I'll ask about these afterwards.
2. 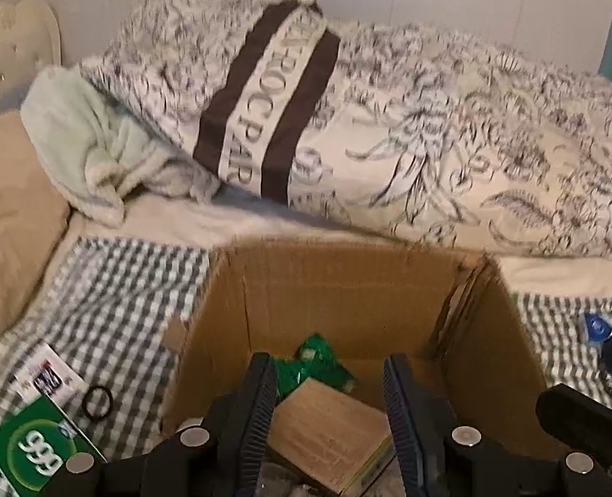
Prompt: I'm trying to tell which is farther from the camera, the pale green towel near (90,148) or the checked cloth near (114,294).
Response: the pale green towel

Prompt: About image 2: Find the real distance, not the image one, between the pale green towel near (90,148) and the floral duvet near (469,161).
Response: 21.7in

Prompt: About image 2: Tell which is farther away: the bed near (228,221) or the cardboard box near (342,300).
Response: the bed

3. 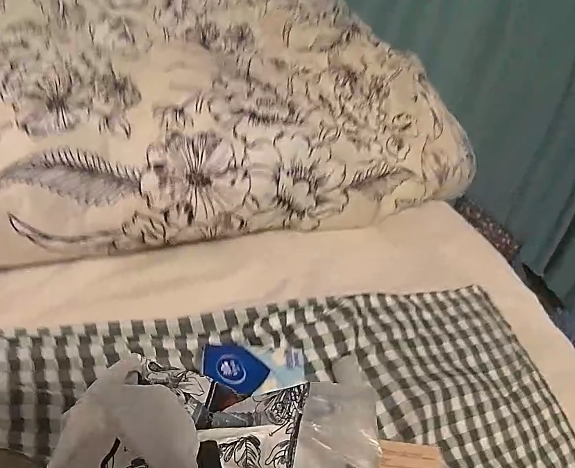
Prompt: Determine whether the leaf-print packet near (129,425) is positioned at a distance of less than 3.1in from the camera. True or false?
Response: false

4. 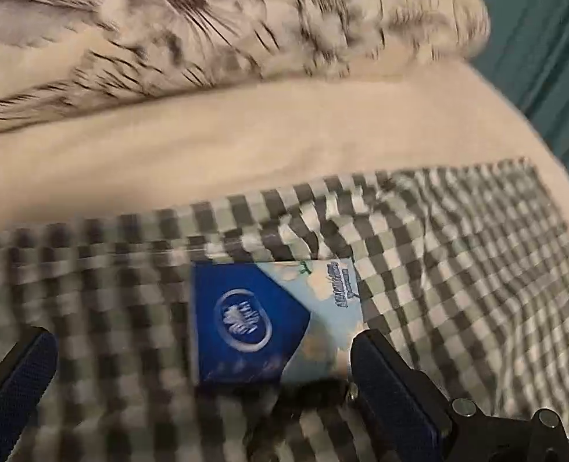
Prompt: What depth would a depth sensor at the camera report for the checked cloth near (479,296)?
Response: 7.4in

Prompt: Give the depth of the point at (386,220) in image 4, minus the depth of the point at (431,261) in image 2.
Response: -4.3in

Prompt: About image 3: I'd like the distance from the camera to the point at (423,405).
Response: 12.0in

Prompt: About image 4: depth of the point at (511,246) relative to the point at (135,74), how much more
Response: 1.8in

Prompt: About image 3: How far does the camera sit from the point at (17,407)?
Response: 8.7in

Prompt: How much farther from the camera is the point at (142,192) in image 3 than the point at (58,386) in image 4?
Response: 9.2in

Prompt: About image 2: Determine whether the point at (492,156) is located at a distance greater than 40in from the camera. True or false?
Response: false

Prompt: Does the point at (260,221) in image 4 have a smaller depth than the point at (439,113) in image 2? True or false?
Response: true

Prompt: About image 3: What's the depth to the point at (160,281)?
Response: 14.4in

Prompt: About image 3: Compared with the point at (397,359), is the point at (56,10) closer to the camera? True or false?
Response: false

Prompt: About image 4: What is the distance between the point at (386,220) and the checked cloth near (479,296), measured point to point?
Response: 2.9in

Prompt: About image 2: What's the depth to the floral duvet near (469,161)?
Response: 19.6in

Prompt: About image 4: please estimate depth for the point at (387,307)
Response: 6.9in

